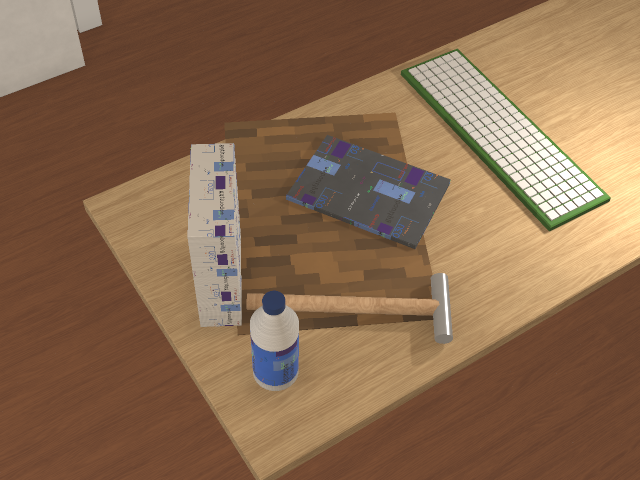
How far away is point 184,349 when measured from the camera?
1.329 m

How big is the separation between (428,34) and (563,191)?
1.500 meters

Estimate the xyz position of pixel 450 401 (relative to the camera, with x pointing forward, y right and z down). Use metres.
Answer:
(2.092, 0.300, 0.372)

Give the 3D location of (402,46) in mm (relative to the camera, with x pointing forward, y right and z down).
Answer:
(2861, 260, -609)

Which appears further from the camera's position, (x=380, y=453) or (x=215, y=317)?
(x=380, y=453)

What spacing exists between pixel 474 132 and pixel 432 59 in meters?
0.203

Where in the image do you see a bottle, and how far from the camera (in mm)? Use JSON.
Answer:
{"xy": [275, 343], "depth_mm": 1191}

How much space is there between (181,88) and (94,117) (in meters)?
0.272

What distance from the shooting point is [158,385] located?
82.67 inches

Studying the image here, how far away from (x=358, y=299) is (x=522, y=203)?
14.04 inches

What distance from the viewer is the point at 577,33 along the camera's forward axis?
1.796 meters

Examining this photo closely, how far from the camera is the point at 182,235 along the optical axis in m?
1.459

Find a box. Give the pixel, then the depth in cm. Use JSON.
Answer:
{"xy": [215, 234], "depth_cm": 118.4}

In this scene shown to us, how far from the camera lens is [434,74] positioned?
1.691m

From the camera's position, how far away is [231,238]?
3.899 ft

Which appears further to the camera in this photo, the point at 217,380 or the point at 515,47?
the point at 515,47

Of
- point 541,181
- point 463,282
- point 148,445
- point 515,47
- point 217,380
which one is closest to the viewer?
point 217,380

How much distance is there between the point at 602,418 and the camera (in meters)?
2.075

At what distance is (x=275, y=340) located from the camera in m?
1.189
